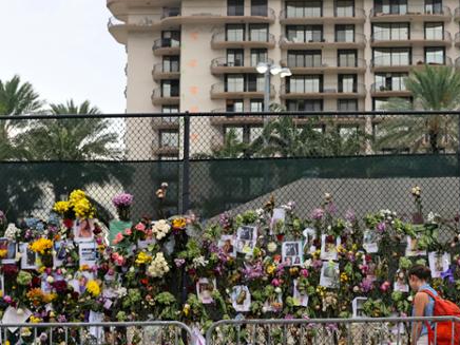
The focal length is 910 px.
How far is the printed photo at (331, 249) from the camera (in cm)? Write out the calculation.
Edges: (330, 235), (330, 260)
Real span ≈ 29.4 cm
Span in pixels = 260 - 235 = 25 px
Depth = focal length * real span / span in pixels = 910 * 29.4 / 25 = 1070.2 cm
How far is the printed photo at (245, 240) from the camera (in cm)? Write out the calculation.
Edges: (246, 225), (246, 255)
Real span ≈ 34.2 cm
Span in pixels = 255 - 225 = 30 px
Depth = focal length * real span / span in pixels = 910 * 34.2 / 30 = 1037.4 cm
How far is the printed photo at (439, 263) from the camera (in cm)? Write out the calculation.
Edges: (436, 251), (436, 278)
Real span ≈ 29.9 cm
Span in pixels = 278 - 251 = 27 px
Depth = focal length * real span / span in pixels = 910 * 29.9 / 27 = 1007.7 cm
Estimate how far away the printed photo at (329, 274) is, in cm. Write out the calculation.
Edges: (329, 260), (329, 288)
Real span ≈ 30.9 cm
Span in pixels = 288 - 260 = 28 px
Depth = focal length * real span / span in pixels = 910 * 30.9 / 28 = 1004.2 cm
